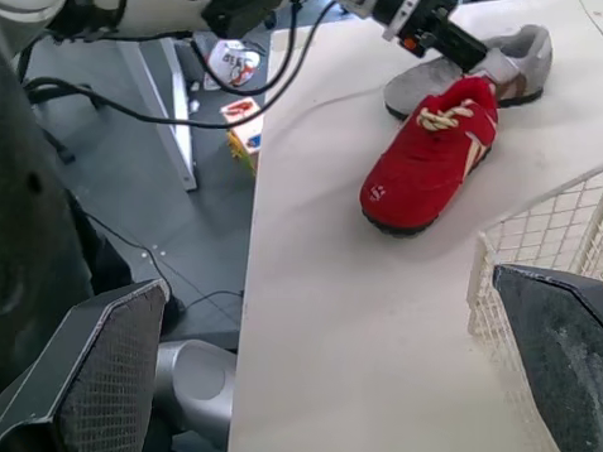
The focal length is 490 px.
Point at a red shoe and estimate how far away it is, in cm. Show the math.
Position in the image: (445, 138)
Opposite edges: (377, 226), (488, 83)
Apparent size = √((488 - 377)² + (226 - 83)²) = 181 px
Physical size ≈ 15.5 cm
Distance = focal length × physical size / apparent size = 490 × 15.5 / 181 = 42.0 cm
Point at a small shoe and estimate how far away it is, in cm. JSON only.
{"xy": [516, 65], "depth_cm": 44.5}
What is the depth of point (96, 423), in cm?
6.9
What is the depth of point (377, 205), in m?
0.40
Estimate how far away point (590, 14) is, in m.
0.58
